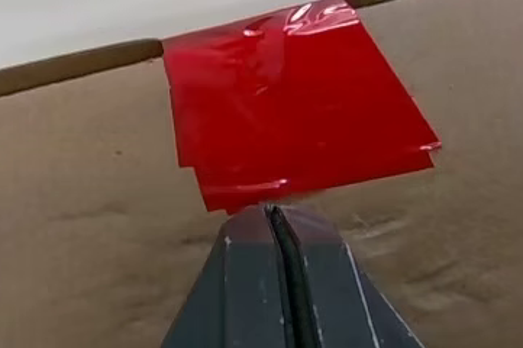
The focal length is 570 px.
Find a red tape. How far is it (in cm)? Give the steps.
Pixel: (289, 102)
Edge pixels: (176, 128), (398, 79)
Span in pixels = sqrt((398 - 176)^2 + (128 - 79)^2) = 227 px
Actual span: about 4.9 cm
Depth = focal length * actual span / span in pixels = 570 * 4.9 / 227 = 12.3 cm
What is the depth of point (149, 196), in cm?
11.4
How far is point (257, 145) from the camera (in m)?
0.118
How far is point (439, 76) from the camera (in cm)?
12.4
